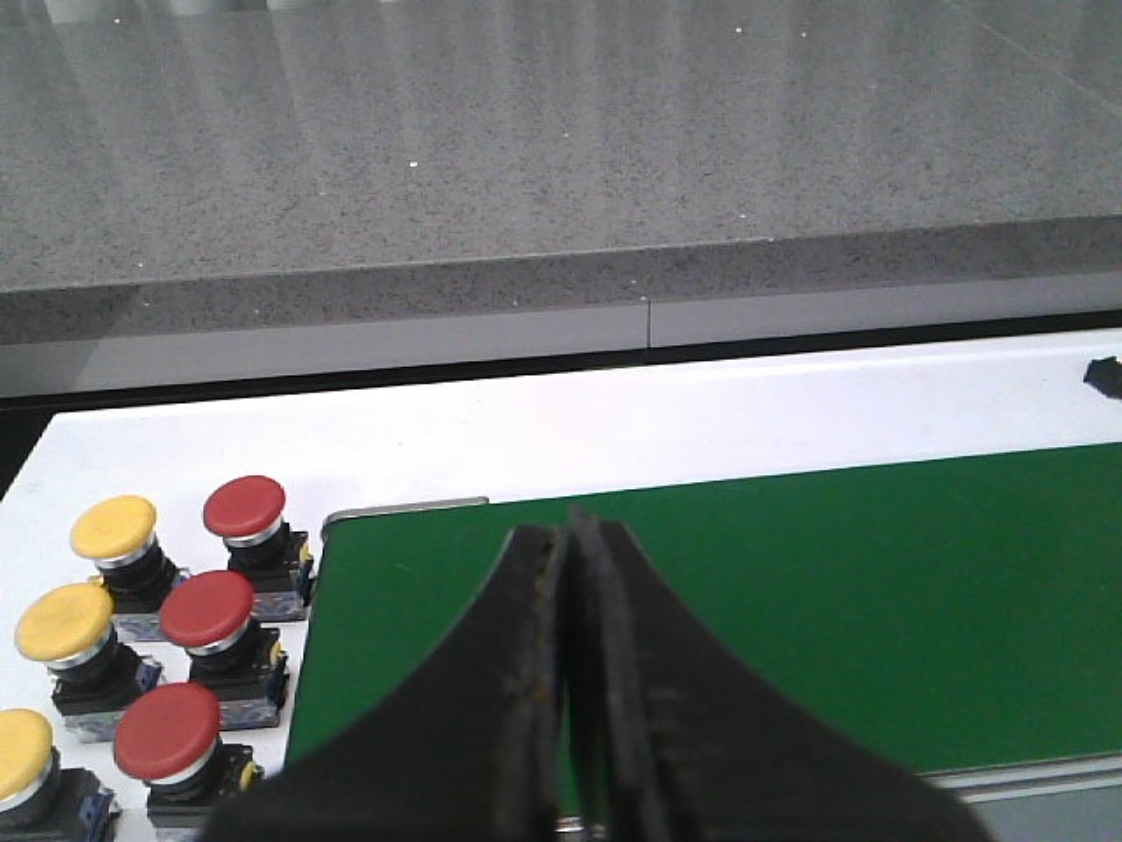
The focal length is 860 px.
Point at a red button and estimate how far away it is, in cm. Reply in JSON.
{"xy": [169, 728], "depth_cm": 32.5}
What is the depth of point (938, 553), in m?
0.373
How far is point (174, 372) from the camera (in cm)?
59.6
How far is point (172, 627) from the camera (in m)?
0.360
